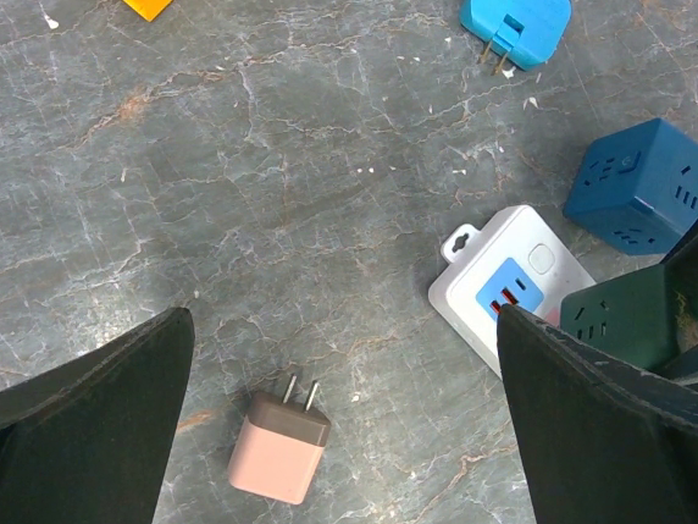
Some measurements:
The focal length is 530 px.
Query: Give me the range from the camera to the point at (680, 413). Answer in a sentence.
Result: It's 3.0 inches away.
Query: In this photo, does the point at (150, 370) lie less than 2 inches from the point the shot was taken from? Reply YES or NO.
Result: NO.
Query: Need to know the nearer one: the point at (598, 453) or the point at (158, 419). Answer in a sentence.
Result: The point at (598, 453) is in front.
Query: How far from the camera would you say the point at (477, 3) is? Tell me briefly.
Result: Looks like 12.5 inches.
